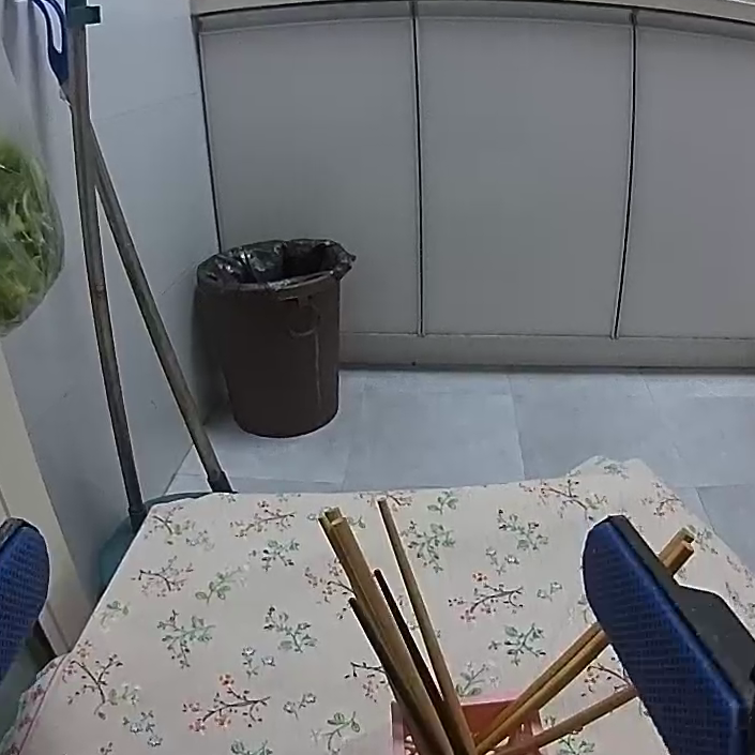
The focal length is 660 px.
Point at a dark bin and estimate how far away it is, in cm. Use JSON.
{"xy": [268, 298], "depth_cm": 105.8}
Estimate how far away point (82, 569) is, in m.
0.766
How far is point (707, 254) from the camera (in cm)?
114.6
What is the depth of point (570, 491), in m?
0.572
